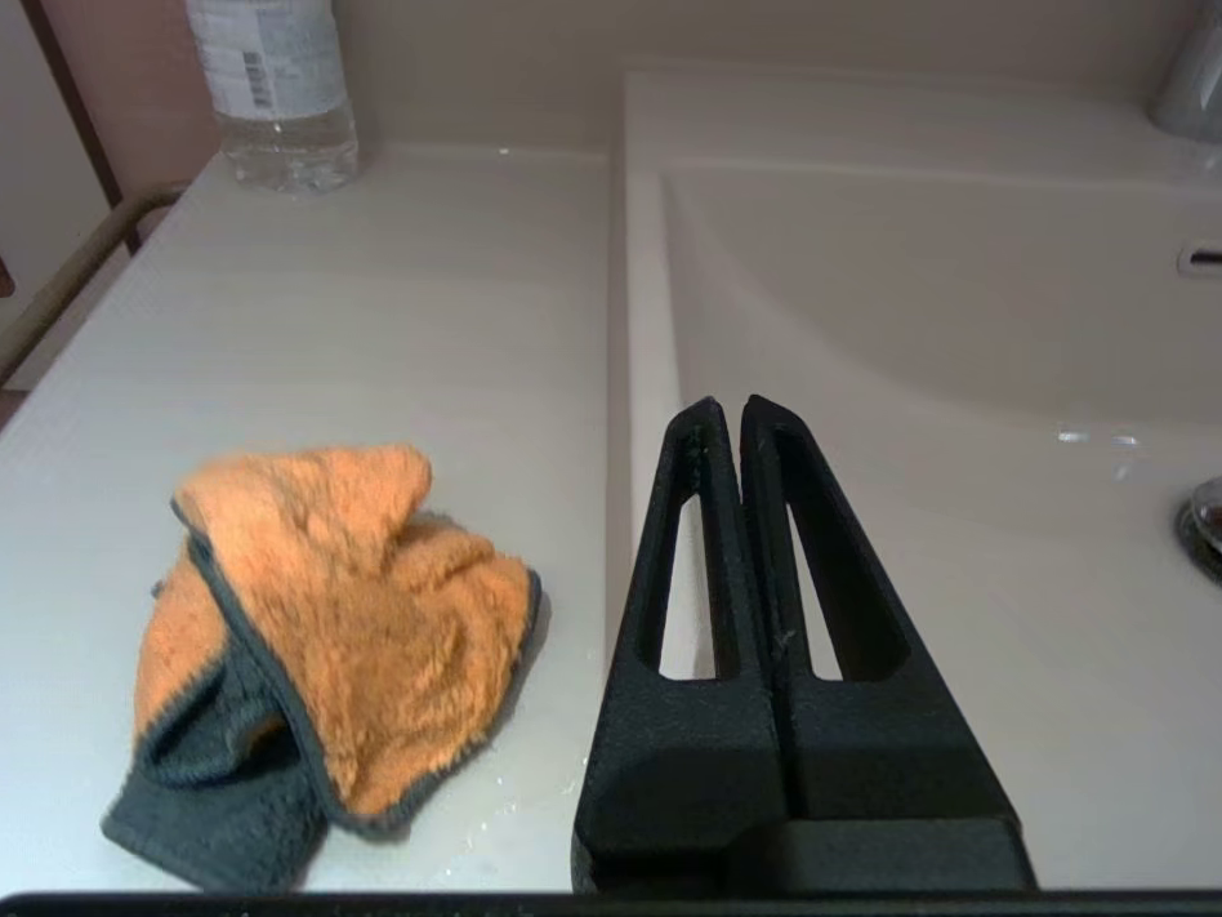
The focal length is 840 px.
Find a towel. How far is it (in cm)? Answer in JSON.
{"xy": [329, 633], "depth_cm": 18.6}
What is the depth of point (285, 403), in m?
0.327
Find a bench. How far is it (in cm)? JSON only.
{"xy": [348, 312], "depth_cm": 37.4}
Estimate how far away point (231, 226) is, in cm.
41.8
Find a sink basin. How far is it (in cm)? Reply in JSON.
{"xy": [991, 374], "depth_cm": 40.0}
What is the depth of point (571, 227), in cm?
43.9
